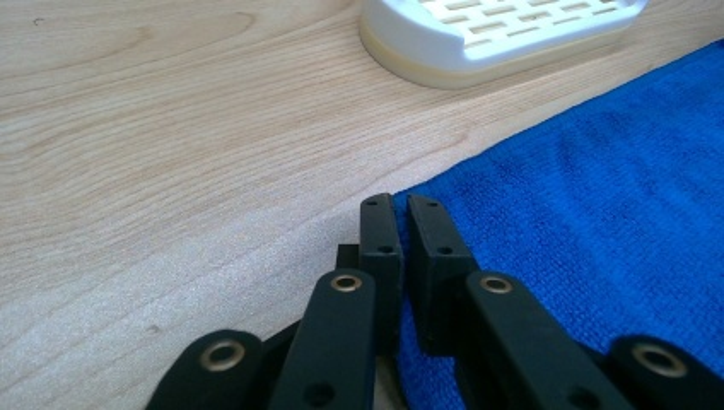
Looking at this photo, would you say the spot at pixel (598, 197) is nearer to the camera than the spot at pixel (144, 158)?
(1) Yes
(2) No
2

What is the true 3D distance from the blue cloth at (598, 212) to the spot at pixel (581, 228)?
1.9 cm

Which is closer: the blue cloth at (598, 212), the spot at pixel (29, 164)?
(1) the spot at pixel (29, 164)
(2) the blue cloth at (598, 212)
1

I'd like the distance from the camera to the spot at pixel (183, 134).
(1) 8.0 cm
(2) 12.3 cm
2

Looking at this photo, what's the depth of the spot at pixel (350, 185)?
(1) 12.4 cm
(2) 58.2 cm
(3) 26.9 cm
1

Could you check if the spot at pixel (497, 106) is closer to the camera than 10 cm?
(1) No
(2) Yes
1

Please report the distance between the lens and the spot at pixel (581, 228).
(1) 6.3 cm
(2) 11.8 cm
2

Judging from the image, how far is the spot at pixel (144, 158) from the spot at pixel (350, 185)?
(1) 6.6 cm
(2) 14.0 cm
(3) 3.1 cm
1

